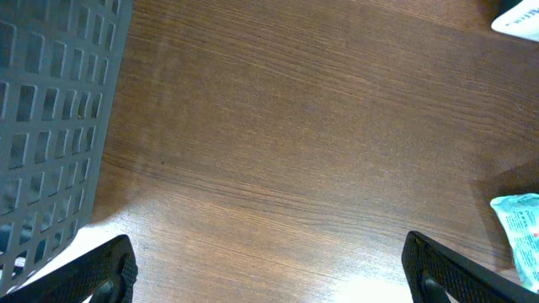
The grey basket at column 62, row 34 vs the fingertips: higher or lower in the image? higher
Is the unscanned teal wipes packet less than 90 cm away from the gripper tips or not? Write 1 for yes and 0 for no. 1
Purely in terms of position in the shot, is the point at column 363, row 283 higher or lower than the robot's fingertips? lower
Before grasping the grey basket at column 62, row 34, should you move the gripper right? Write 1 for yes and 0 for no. 0
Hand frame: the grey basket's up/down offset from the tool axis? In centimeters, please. up: 6.1
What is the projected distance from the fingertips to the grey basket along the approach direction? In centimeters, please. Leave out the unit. 16.9
